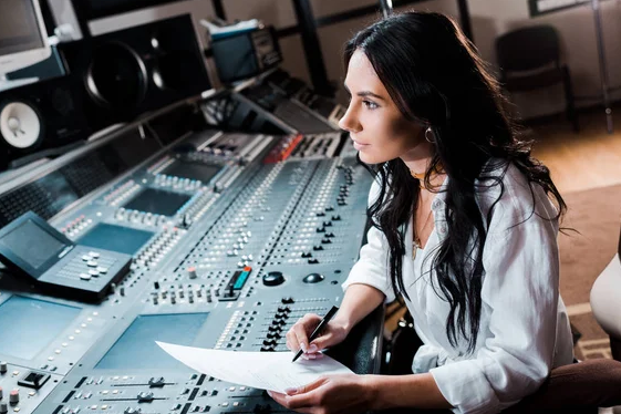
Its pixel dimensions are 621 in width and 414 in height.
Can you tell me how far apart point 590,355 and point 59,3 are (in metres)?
4.70

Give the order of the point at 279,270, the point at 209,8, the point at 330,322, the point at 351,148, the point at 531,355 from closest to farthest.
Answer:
the point at 531,355 → the point at 330,322 → the point at 279,270 → the point at 351,148 → the point at 209,8

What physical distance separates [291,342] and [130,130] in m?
1.54

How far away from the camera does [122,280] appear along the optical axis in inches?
64.7

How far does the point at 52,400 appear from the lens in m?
1.19

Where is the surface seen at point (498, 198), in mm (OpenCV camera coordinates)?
(330, -15, 1089)

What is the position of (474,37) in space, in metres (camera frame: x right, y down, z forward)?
(1.38, -1.43, 5.24)

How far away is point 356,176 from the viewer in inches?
85.9

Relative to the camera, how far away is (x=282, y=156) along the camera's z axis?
8.50 feet

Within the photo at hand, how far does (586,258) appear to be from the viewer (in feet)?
9.61

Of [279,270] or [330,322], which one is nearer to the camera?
[330,322]

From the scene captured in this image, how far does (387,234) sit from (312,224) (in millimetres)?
473

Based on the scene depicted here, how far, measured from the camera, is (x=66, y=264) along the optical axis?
1620 mm

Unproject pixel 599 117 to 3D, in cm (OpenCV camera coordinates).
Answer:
(238, -73, 511)

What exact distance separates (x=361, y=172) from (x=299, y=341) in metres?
1.13

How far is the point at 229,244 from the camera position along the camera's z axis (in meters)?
1.78

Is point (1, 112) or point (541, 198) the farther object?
point (1, 112)

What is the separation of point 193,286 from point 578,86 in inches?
185

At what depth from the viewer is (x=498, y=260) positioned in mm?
1056

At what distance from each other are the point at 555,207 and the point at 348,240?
61 centimetres

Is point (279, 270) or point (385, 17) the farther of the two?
point (279, 270)

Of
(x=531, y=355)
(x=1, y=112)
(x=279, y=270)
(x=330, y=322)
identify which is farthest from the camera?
(x=1, y=112)

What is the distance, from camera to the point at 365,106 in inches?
46.5
